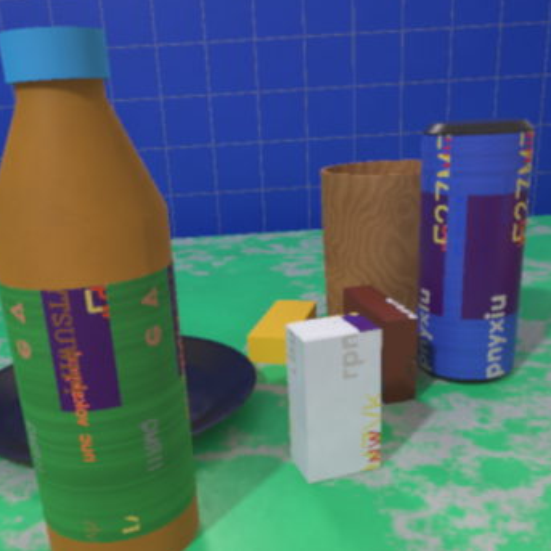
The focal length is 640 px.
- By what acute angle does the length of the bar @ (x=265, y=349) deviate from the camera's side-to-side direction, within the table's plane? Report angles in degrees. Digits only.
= 75
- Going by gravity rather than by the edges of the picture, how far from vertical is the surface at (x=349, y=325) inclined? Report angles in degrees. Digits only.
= 88
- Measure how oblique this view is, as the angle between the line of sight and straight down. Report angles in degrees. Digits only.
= 75
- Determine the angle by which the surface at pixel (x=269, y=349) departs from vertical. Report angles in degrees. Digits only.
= 0
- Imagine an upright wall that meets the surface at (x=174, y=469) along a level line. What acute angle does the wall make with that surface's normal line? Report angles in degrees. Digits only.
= 90
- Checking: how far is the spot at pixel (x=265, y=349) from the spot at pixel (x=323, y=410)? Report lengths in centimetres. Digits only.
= 13.4
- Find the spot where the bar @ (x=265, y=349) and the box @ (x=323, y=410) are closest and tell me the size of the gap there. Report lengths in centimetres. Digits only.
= 10.0
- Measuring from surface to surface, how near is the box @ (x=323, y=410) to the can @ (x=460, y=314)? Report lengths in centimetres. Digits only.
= 8.1
